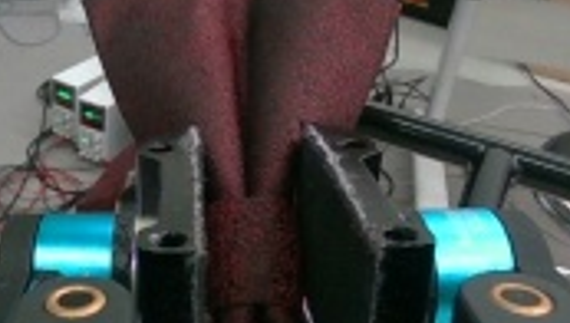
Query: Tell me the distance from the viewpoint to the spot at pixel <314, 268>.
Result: 99 mm
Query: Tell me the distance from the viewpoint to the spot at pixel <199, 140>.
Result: 112 mm
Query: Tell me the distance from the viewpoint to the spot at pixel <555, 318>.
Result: 69 mm
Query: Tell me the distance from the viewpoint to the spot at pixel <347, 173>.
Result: 94 mm
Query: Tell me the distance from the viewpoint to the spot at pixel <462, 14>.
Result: 1604 mm
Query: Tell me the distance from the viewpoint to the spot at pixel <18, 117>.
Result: 1742 mm
